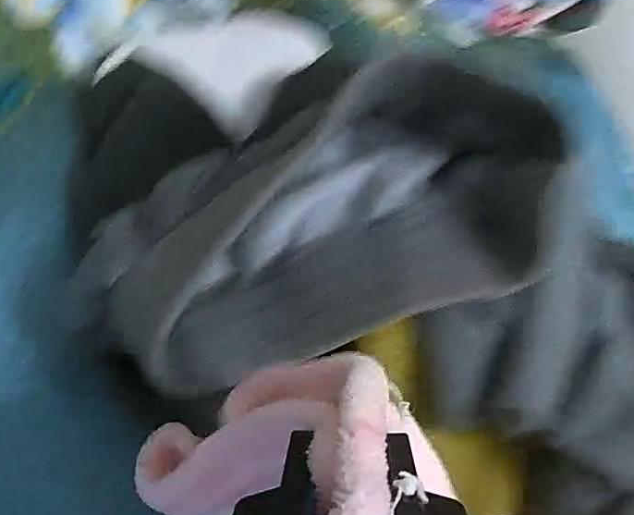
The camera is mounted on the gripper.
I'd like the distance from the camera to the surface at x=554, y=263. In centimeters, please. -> I'd say 24.0 cm.
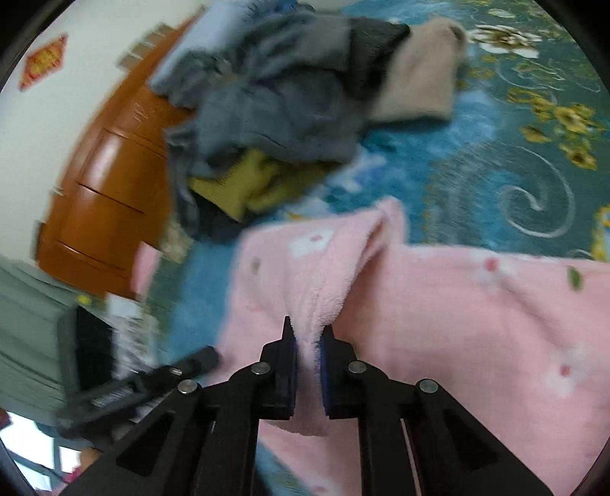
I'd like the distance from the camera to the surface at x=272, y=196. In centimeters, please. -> I'd say 33.6 cm.
